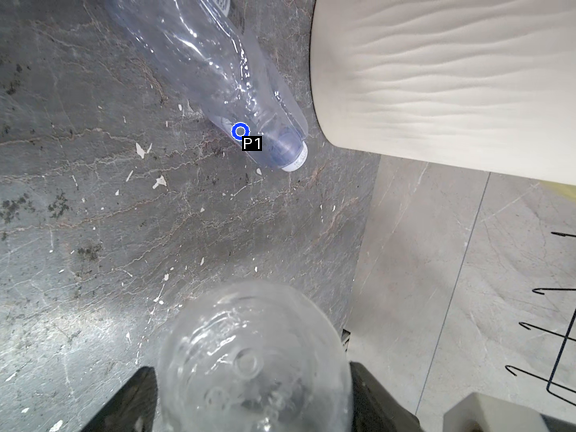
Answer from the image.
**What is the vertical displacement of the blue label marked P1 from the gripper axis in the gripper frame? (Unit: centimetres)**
6.0 cm up.

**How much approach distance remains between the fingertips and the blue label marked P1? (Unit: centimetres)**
13.6 cm.

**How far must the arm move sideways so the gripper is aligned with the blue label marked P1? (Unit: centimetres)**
0.5 cm left.

